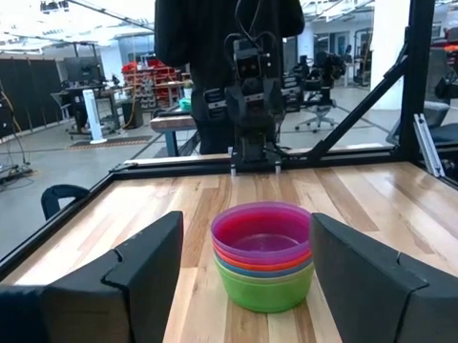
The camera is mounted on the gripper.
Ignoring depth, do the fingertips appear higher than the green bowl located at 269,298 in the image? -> yes
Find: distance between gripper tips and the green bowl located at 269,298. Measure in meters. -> 0.238 m
